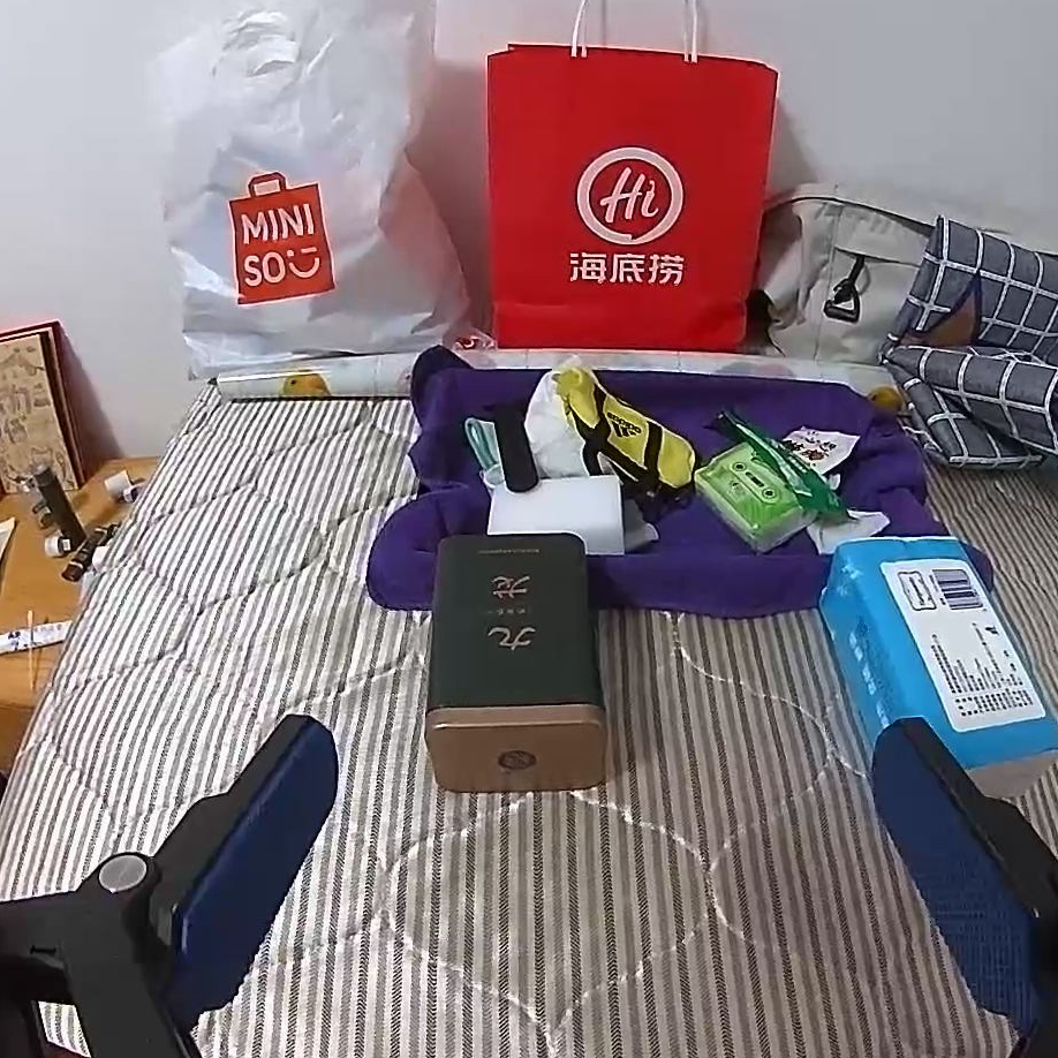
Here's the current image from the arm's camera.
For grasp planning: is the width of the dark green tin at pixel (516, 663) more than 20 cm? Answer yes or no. No
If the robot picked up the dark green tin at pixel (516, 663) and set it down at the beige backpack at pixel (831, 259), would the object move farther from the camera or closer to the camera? farther
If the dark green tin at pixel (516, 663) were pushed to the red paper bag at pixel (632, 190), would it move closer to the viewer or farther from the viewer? farther
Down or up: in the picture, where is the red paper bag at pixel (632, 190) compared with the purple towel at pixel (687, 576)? up
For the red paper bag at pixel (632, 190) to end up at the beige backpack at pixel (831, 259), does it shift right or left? right
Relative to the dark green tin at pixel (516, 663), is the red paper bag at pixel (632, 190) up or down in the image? up
